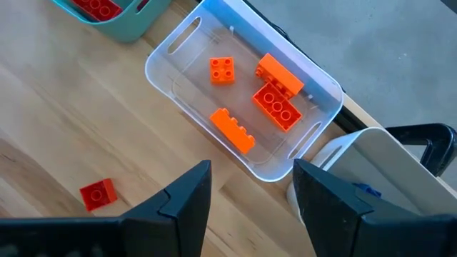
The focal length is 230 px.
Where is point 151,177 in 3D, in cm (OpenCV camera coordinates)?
(-11.2, 6.6, 32.0)

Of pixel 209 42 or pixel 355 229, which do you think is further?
pixel 209 42

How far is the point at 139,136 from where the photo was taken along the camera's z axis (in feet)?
1.064

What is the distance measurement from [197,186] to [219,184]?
253mm

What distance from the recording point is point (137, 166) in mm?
321

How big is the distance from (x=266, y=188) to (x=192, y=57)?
21.6 cm

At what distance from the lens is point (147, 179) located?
12.59 inches

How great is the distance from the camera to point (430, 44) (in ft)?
4.295

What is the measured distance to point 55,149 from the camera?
1.038 ft

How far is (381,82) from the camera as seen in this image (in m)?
1.269

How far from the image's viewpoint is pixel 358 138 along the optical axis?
308 mm

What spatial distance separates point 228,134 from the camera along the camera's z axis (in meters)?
0.293

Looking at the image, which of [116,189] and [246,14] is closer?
[246,14]

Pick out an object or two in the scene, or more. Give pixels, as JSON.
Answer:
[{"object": "clear bin", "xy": [168, 50]}]

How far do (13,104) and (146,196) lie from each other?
225 millimetres

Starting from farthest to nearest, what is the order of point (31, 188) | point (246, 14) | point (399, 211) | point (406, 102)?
point (406, 102), point (31, 188), point (246, 14), point (399, 211)

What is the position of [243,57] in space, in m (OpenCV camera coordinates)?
(0.015, -0.104, 0.339)

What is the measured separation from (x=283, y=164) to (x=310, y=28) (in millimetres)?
1166
